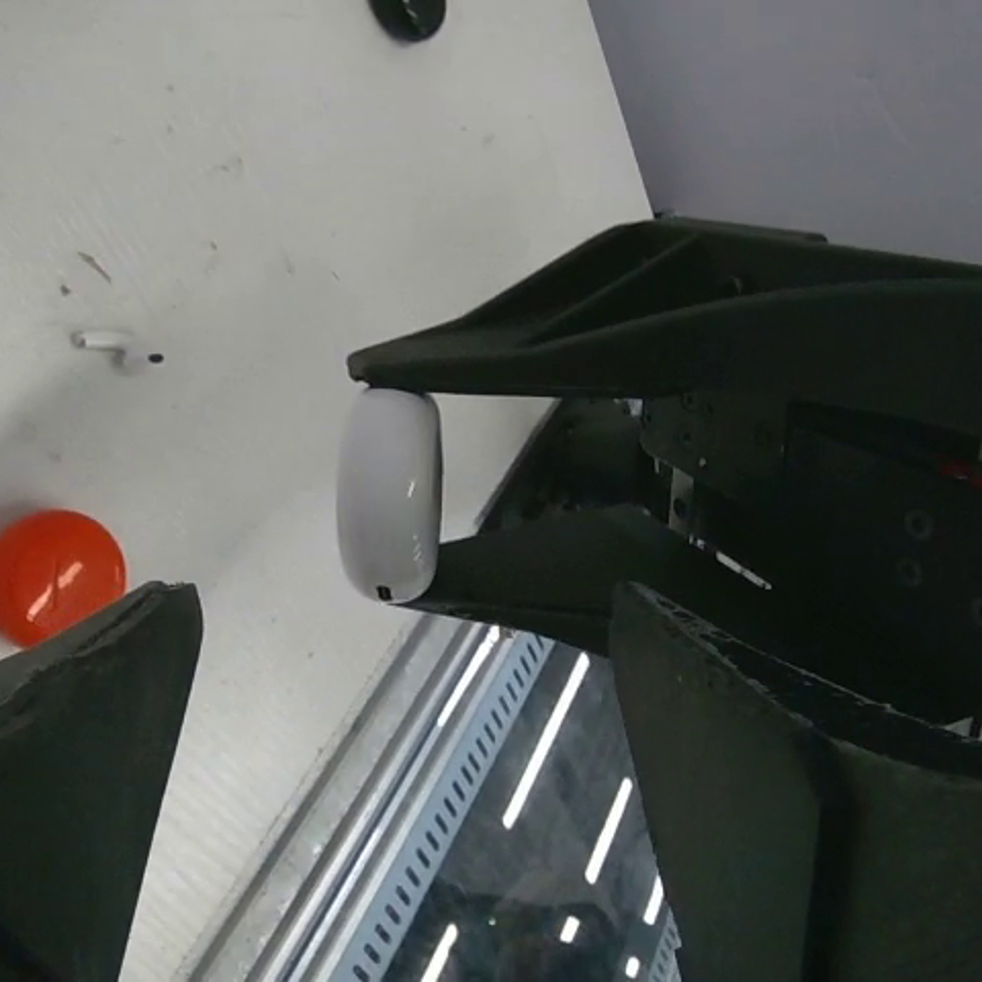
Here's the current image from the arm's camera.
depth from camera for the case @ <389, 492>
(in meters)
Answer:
Maybe 0.160 m.
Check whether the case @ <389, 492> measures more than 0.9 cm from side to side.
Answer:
Yes
